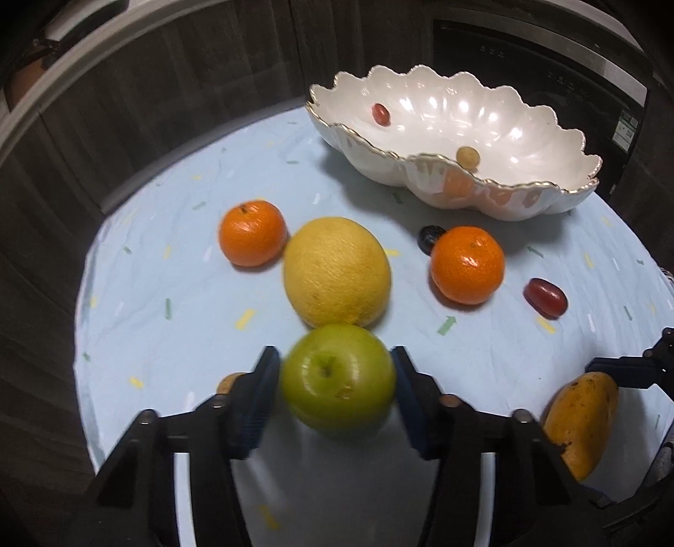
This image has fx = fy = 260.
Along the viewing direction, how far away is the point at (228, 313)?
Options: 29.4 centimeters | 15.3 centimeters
15.3 centimeters
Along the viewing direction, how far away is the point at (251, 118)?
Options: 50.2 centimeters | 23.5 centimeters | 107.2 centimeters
50.2 centimeters
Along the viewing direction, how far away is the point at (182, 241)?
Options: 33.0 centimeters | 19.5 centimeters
19.5 centimeters
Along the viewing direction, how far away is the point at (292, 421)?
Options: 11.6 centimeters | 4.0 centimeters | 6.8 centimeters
11.6 centimeters
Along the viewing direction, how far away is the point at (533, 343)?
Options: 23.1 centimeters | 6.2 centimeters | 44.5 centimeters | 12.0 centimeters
12.0 centimeters
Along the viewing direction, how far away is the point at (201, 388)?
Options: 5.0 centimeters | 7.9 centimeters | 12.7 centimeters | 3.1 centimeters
12.7 centimeters
